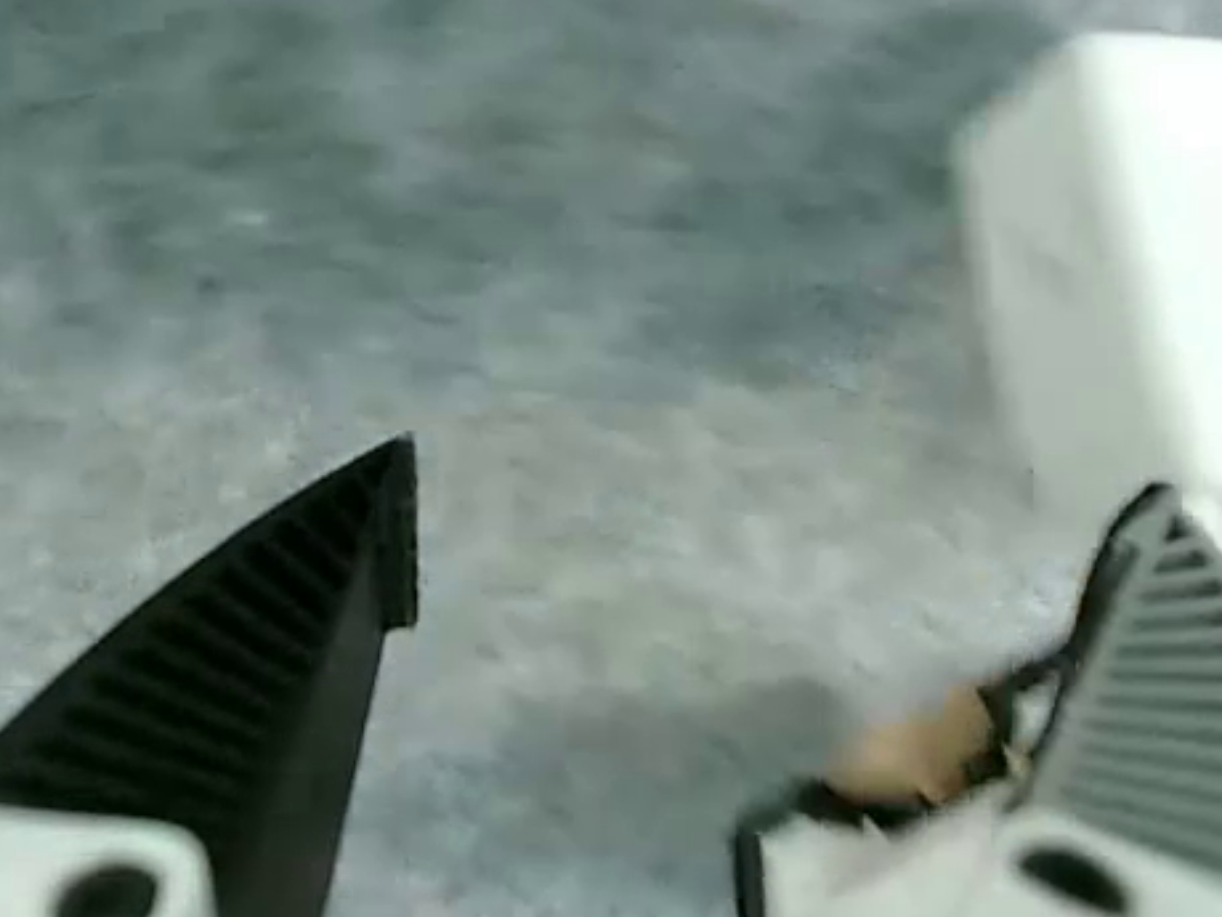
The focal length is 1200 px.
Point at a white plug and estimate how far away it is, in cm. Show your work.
Pixel: (1138, 243)
Edge pixels: (1099, 36), (1184, 485)
Size in pixels = sqrt((1184 - 1099)^2 + (485 - 36)^2) = 457 px
True size ≈ 4.8 cm
Depth = focal length * true size / size in pixels = 1200 * 4.8 / 457 = 12.6 cm
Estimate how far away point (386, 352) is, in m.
0.159
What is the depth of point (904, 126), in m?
0.150
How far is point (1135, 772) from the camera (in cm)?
8.2
